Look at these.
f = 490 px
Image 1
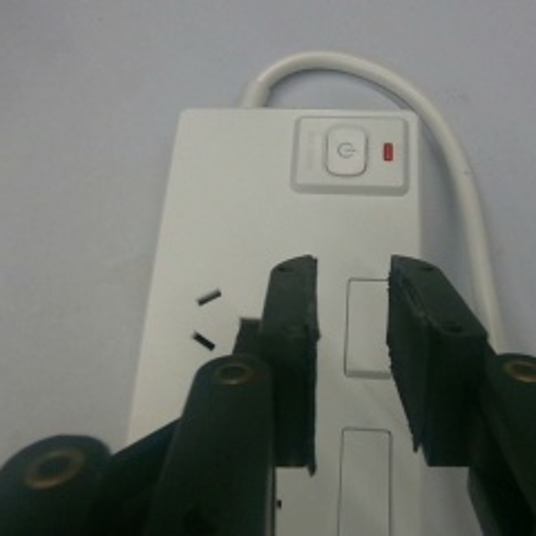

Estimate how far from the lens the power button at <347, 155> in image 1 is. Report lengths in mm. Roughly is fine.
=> 159mm
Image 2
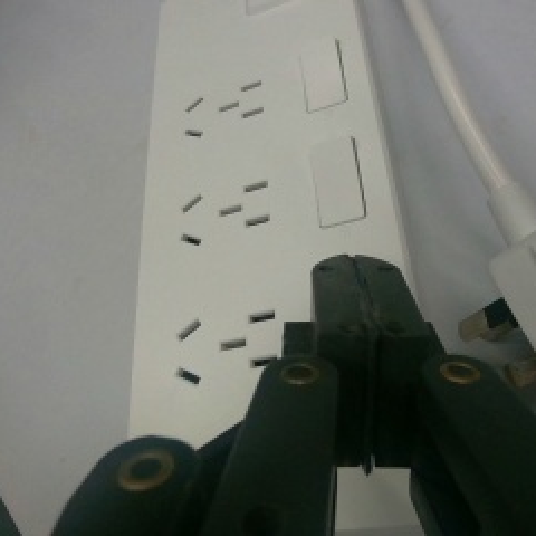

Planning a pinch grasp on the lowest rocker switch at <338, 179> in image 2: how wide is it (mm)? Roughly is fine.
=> 14mm
